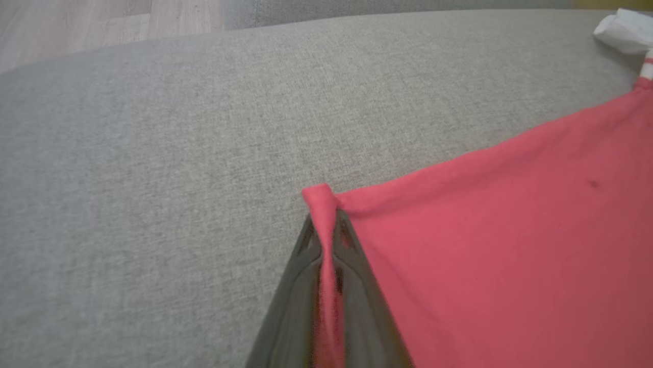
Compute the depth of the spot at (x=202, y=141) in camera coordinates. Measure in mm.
119 mm

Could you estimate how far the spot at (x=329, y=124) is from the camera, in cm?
12.4 cm

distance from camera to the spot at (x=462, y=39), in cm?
16.7 cm

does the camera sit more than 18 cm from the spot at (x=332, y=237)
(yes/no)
No

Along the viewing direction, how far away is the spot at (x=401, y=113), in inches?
5.1 in

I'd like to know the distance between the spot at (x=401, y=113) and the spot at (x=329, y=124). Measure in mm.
38 mm

